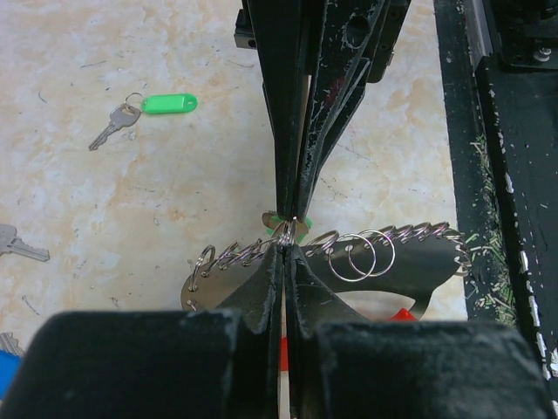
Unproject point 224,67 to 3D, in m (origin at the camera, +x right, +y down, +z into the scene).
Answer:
(-0.056, -0.135, 0.322)

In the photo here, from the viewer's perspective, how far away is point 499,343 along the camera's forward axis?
32mm

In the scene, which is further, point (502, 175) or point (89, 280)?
point (502, 175)

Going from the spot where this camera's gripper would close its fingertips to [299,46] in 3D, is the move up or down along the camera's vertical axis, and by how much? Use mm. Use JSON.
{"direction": "up", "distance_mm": 76}

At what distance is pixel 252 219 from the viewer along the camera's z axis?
251mm

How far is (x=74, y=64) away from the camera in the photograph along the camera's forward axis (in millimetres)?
325

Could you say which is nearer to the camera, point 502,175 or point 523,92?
point 502,175

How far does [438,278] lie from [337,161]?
0.13 metres

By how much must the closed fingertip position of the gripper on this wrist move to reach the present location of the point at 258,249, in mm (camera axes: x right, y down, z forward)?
(-12, -2, 3)

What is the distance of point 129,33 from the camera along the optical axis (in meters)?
0.34

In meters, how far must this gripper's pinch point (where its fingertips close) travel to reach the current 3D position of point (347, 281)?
0.04

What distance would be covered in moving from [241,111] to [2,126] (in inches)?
8.15

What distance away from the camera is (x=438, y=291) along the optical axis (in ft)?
0.75

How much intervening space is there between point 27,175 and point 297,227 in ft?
0.79

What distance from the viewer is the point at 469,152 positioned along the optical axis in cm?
29.7

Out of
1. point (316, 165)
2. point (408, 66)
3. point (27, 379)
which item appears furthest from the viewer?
point (408, 66)

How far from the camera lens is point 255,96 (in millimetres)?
306

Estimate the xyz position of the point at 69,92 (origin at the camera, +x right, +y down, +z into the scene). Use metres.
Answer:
(-0.196, -0.108, 0.309)

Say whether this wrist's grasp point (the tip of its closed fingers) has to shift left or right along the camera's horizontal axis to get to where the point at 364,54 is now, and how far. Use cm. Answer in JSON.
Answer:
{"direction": "right", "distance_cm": 3.5}

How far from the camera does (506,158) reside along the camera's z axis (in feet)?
0.90

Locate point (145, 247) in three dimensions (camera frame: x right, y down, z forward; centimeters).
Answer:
(-9.8, 2.7, 24.1)

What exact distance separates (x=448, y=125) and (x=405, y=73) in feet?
0.21

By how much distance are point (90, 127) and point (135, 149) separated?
50 millimetres

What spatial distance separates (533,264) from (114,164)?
320mm

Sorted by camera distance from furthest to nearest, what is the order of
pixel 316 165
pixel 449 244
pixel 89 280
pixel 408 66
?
pixel 408 66, pixel 89 280, pixel 449 244, pixel 316 165

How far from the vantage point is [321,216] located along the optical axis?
0.25m
